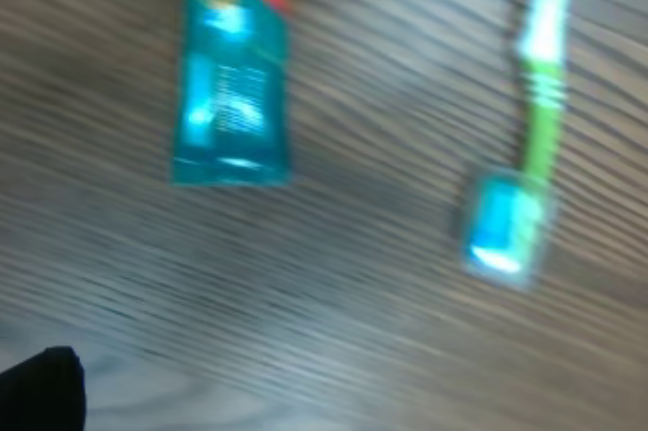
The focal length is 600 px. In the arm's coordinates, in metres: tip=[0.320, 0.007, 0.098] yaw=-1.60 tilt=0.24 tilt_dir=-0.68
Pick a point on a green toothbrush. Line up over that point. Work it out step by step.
Green toothbrush: at (515, 202)
Going straight down, the gripper lands at: (333, 188)
Offset right in the picture ≈ 0.059 m
Offset up in the picture ≈ -0.005 m
Picture right, in the arm's axes = (cos(yaw), sin(yaw)) = (cos(-1.60), sin(-1.60)) = (-0.029, -1.000)
Picture up, in the arm's axes = (-sin(yaw), cos(yaw)) = (1.000, -0.029)
Move = offset right × picture right + offset up × picture up = 0.059 × (-0.029, -1.000) + (-0.005) × (1.000, -0.029) = (-0.007, -0.059) m
Target = tip + move = (0.320, 0.007) + (-0.007, -0.059) = (0.313, -0.052) m
Length of the move = √((-0.007)² + (-0.059)²) = 0.059 m
Lined up to begin with (within 0.02 m)? 0.059 ≥ 0.02, so no
